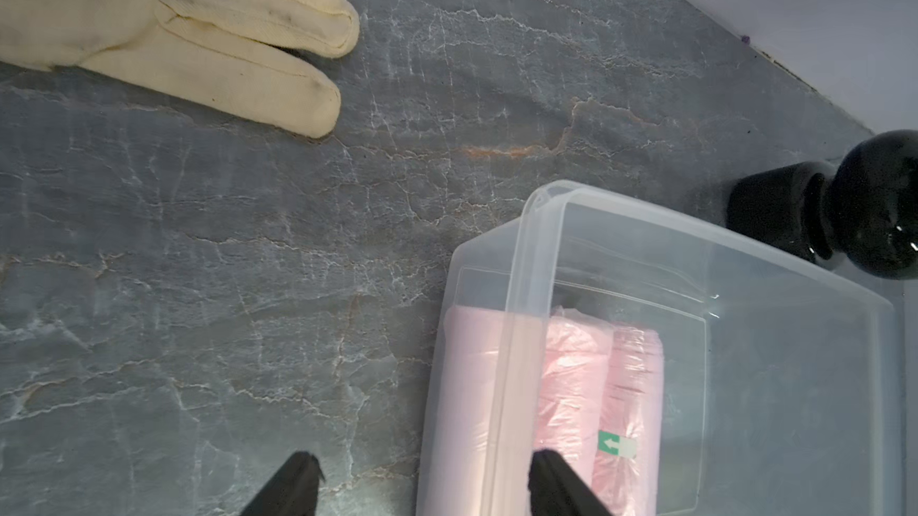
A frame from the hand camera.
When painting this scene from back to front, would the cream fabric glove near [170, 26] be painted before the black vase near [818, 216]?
no
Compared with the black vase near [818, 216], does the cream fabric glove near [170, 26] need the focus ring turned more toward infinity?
no
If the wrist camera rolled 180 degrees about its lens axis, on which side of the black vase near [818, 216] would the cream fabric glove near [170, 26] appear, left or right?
right
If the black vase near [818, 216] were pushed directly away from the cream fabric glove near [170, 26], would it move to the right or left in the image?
right
